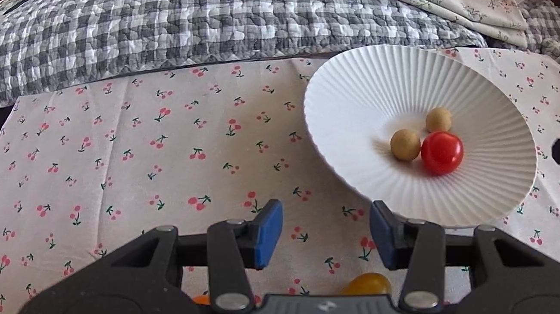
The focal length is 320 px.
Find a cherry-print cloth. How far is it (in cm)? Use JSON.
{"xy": [92, 165], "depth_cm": 23.4}
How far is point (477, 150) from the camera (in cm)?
28.0
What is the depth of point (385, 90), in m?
0.317
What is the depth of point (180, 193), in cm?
23.2
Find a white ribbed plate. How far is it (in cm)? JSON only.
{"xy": [367, 93], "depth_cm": 30.7}
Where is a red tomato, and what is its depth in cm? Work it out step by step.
Position in the image: (442, 148)
Edges: (442, 131), (442, 174)
Size in pixels = 174 - 131 = 43 px
Physical size ≈ 3.5 cm
Depth = focal length * physical size / size in pixels = 320 * 3.5 / 43 = 26.0 cm
